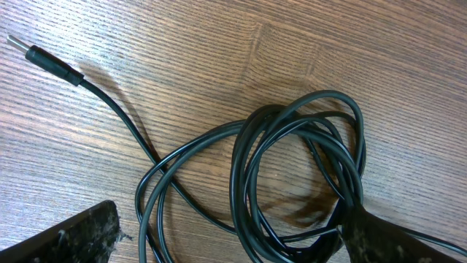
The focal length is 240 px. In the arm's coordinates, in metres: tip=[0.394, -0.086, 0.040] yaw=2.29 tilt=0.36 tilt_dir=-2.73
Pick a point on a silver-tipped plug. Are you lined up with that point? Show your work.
Silver-tipped plug: at (13, 41)
Spot straight below the gripper: (226, 195)
Error right in the picture ≈ -0.107 m
Error up in the picture ≈ 0.075 m
Picture right, in the arm's axes = (cos(yaw), sin(yaw)) = (cos(2.29), sin(2.29)) = (-0.659, 0.752)
Picture up, in the arm's axes = (-sin(yaw), cos(yaw)) = (-0.752, -0.659)
Move = error right * picture right + error up * picture up = -0.107 * (-0.659, 0.752) + 0.075 * (-0.752, -0.659) = (0.014, -0.130) m
New position = tip + move = (0.394, -0.086) + (0.014, -0.130) = (0.408, -0.216) m
Length of the move = sqrt(0.014^2 + (-0.130)^2) = 0.131 m
Lined up (within 0.02 m)? 0.131 >= 0.02, so no
